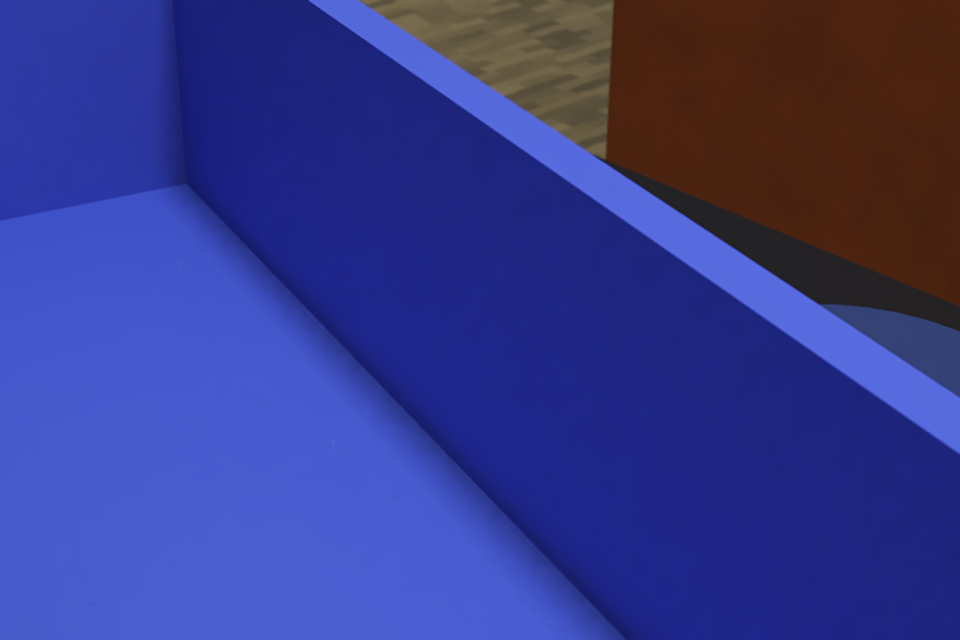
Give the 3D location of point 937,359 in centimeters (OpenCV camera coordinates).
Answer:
(8.7, 0.8, 32.7)

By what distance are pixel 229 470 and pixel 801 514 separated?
12.9cm

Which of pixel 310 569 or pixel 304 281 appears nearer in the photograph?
pixel 310 569

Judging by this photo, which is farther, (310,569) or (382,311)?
(382,311)

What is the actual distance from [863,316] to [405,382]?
92 millimetres

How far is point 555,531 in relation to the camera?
292 millimetres

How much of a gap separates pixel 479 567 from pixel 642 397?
55mm

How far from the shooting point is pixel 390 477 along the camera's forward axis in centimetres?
31.9

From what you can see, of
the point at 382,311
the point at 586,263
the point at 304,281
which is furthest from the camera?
the point at 304,281

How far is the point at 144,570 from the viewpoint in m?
0.293

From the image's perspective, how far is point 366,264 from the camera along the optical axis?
34.0cm

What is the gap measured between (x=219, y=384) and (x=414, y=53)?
82 millimetres

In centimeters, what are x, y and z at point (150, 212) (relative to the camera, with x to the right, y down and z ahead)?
(-8.0, -2.6, 41.9)

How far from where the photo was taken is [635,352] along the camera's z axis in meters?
0.255

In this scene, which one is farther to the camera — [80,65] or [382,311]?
[80,65]

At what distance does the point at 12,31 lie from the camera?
0.395 metres

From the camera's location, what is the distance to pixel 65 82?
0.407 metres

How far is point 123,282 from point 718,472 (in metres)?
0.186

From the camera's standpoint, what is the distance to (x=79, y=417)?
33.6 centimetres

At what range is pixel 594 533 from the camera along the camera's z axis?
28.0cm

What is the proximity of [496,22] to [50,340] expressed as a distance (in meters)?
2.132

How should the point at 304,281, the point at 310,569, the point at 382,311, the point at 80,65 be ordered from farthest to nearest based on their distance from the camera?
1. the point at 80,65
2. the point at 304,281
3. the point at 382,311
4. the point at 310,569

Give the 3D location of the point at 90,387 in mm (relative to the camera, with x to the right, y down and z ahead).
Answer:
(-78, 14, 346)
